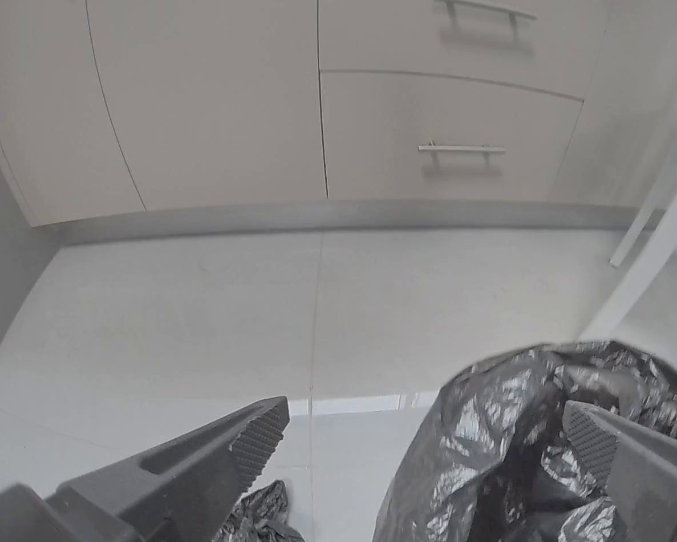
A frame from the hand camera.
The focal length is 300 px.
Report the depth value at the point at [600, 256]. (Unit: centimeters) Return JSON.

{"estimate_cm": 52.8}

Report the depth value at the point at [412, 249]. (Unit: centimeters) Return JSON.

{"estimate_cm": 59.7}

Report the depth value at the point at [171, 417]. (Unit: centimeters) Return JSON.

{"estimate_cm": 39.2}

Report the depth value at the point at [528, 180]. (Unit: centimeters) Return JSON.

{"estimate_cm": 47.5}

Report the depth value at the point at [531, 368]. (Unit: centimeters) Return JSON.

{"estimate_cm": 13.7}

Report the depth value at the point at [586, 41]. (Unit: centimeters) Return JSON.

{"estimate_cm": 27.4}

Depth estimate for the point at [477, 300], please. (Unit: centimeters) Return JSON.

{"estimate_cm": 48.8}

